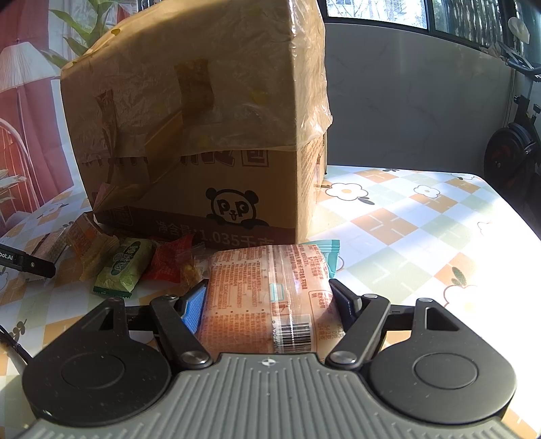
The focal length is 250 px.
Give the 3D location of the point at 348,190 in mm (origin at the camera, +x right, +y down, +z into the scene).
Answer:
(107, -44, 326)

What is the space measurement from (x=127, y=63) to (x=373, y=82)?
1.37 m

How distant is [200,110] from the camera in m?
0.16

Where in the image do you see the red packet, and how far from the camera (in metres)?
(169, 262), 0.208 metres

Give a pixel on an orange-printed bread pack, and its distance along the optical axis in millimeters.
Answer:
(267, 297), 112 millimeters

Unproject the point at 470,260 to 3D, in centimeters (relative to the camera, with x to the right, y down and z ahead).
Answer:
(19.5, 3.6, 18.4)

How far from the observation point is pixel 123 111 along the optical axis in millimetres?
184

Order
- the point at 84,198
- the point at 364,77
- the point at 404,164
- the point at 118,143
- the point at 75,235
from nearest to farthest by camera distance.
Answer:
the point at 118,143
the point at 75,235
the point at 84,198
the point at 364,77
the point at 404,164

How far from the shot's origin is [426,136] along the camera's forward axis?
124.6 cm

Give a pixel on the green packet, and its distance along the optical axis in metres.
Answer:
[123,267], 0.196 metres

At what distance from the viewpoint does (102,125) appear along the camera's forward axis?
0.662 ft

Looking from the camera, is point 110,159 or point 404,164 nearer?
point 110,159

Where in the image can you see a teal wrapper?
(330, 253)

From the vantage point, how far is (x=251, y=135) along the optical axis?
16.3 centimetres

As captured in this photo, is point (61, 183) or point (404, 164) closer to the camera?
point (61, 183)

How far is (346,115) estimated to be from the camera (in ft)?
4.21

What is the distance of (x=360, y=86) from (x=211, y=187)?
4.378 feet

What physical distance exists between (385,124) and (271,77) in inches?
54.97

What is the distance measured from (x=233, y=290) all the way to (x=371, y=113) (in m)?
1.44

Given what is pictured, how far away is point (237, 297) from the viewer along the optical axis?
0.11 meters

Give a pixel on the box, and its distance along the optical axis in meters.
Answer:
(203, 118), 0.165 meters

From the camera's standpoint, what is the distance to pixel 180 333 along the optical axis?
0.07 meters
